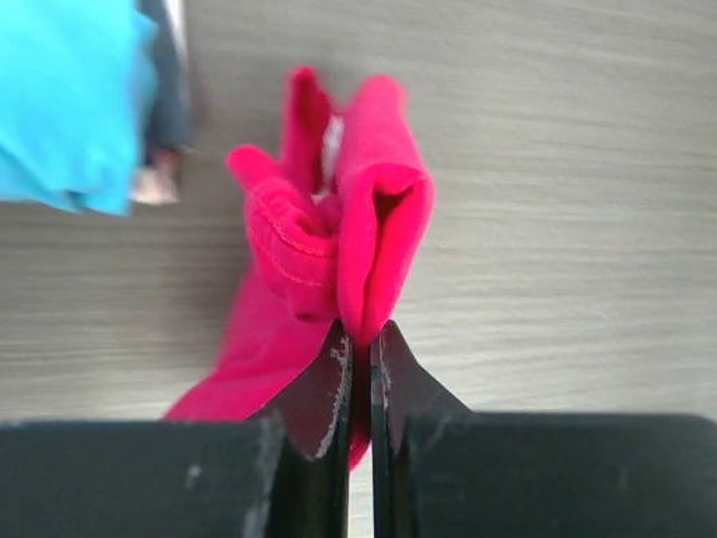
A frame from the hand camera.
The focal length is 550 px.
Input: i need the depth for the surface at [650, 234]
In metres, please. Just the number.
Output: 0.471
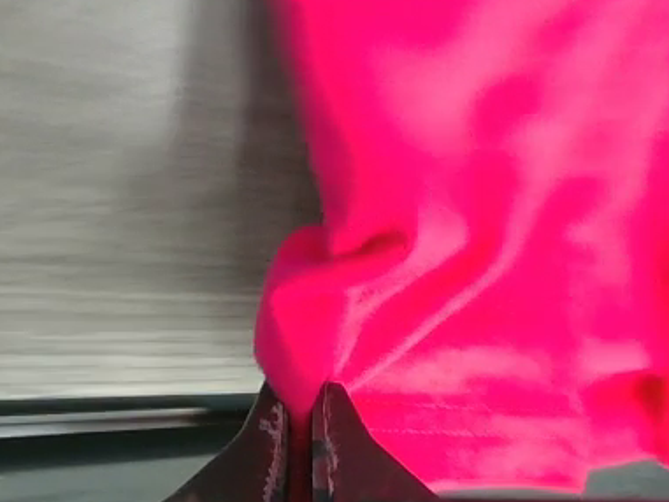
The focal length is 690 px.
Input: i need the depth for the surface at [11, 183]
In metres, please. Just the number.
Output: 0.133
